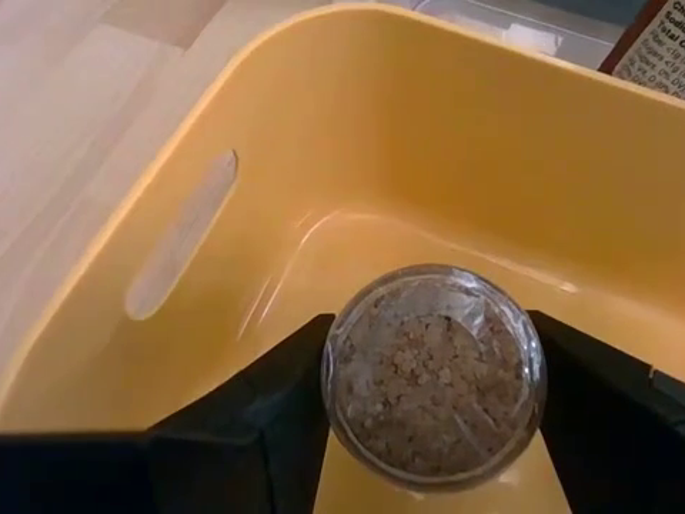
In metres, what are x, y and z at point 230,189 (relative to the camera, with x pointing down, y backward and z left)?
(-0.019, -0.131, 0.030)

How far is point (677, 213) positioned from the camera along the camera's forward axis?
0.134 metres

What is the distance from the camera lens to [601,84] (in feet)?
0.378

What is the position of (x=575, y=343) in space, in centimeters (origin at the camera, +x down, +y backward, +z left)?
(1.6, -8.4, -4.4)

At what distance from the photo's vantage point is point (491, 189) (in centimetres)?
15.8

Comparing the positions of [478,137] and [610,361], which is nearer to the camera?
[610,361]

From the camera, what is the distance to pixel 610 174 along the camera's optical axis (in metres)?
0.134

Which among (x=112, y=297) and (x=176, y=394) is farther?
(x=176, y=394)

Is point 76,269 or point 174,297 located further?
point 174,297

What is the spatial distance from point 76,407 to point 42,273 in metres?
0.103

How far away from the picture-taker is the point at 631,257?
0.507ft

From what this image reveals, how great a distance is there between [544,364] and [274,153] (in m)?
0.099

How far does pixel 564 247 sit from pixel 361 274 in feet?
0.247

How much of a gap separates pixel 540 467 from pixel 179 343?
0.393 ft

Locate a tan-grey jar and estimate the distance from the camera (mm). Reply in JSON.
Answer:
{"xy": [434, 374], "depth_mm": 79}

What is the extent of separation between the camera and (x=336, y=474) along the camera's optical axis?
145 mm

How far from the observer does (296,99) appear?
13.7cm

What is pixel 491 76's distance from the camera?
4.98 inches
